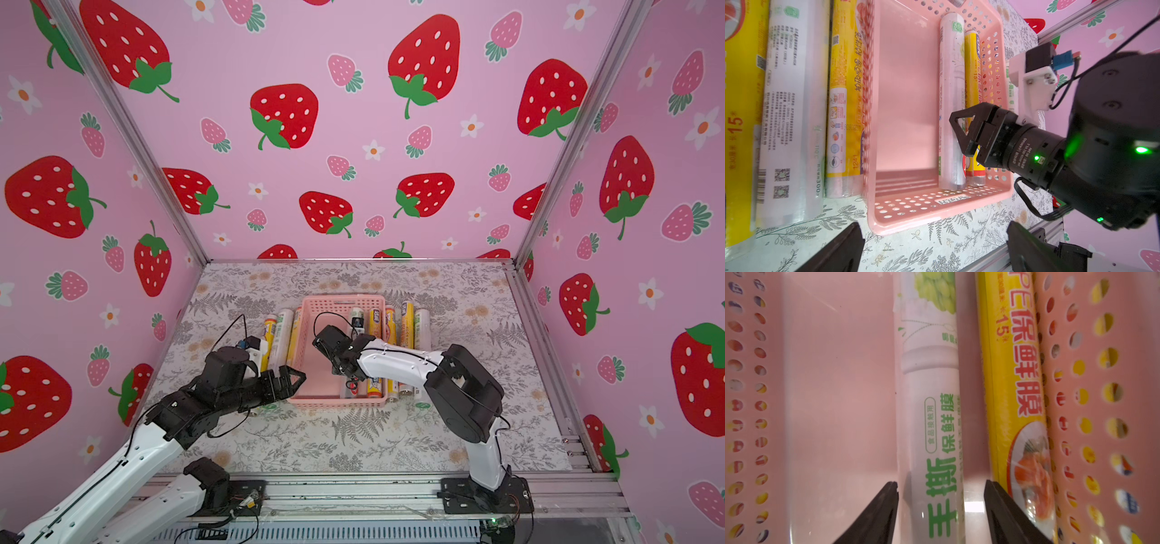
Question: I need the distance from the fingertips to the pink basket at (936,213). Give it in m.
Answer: Something like 0.089 m.

